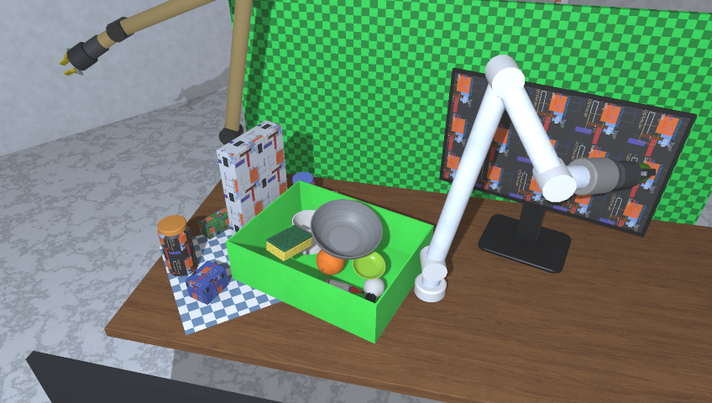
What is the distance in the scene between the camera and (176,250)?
1220 millimetres

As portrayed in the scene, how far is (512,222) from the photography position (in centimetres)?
144.0

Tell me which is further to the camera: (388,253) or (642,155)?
(388,253)

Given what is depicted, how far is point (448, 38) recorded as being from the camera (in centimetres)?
147.1

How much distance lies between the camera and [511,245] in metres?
1.362

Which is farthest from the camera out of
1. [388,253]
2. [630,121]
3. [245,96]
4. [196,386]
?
[245,96]

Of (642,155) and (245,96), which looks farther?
(245,96)

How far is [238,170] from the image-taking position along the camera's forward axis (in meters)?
1.212

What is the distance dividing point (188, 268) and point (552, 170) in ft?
2.856

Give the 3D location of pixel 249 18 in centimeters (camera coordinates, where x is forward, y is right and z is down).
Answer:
(134.5, -27.9, -48.0)

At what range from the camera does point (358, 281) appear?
1.260 metres

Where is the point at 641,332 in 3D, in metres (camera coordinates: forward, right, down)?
(1.142, 0.635, 0.291)

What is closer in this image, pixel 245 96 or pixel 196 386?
pixel 196 386

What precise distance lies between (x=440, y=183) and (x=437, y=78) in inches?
14.91

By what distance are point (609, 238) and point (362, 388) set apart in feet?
3.455

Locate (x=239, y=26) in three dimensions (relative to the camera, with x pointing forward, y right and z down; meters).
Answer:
(1.343, -0.305, -0.459)

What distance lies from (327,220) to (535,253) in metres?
0.552

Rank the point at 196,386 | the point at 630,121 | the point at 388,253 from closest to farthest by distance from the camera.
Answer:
the point at 196,386 → the point at 630,121 → the point at 388,253

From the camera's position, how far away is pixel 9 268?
2461mm

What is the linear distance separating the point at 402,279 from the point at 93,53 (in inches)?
44.49

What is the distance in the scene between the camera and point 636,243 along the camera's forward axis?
1384 mm

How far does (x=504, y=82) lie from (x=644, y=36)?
2.387 ft

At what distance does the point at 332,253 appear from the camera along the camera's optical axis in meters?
1.152
